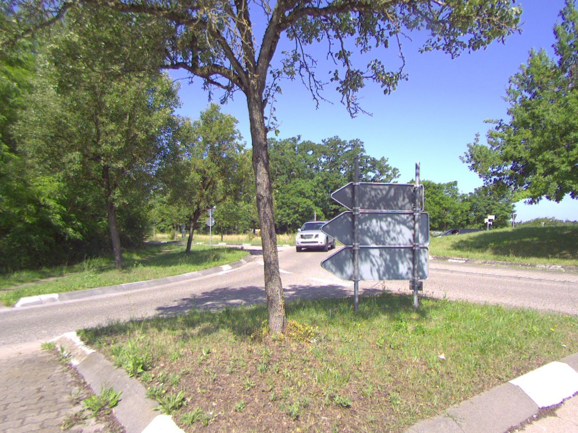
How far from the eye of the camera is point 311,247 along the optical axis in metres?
23.6

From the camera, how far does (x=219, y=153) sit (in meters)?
18.5

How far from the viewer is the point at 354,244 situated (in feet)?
18.7

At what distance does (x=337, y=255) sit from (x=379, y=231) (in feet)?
2.55

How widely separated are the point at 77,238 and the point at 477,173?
17992mm

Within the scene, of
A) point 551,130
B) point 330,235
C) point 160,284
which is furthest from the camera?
point 551,130

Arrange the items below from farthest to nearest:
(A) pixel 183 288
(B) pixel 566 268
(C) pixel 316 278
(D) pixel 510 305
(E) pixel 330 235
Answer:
(B) pixel 566 268 → (C) pixel 316 278 → (A) pixel 183 288 → (D) pixel 510 305 → (E) pixel 330 235

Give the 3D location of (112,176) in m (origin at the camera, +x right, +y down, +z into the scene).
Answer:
(-5.59, -1.22, 11.82)

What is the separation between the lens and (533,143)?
518 inches

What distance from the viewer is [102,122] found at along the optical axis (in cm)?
1112

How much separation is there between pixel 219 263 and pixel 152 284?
4007 millimetres

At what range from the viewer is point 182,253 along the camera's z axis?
17904mm

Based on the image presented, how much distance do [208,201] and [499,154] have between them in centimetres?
1276

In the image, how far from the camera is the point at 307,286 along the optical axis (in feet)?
30.1

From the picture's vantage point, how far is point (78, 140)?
1108cm

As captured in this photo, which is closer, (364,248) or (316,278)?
(364,248)

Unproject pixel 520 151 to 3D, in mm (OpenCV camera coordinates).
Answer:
(7849, -2137, 13428)

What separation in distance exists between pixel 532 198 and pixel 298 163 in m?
56.6

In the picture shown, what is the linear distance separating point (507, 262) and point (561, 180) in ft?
9.62

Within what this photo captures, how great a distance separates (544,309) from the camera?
19.8ft

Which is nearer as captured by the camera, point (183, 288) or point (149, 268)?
point (183, 288)

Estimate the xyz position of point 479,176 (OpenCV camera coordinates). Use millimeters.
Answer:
(8049, -1627, 16569)

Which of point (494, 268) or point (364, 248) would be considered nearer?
point (364, 248)
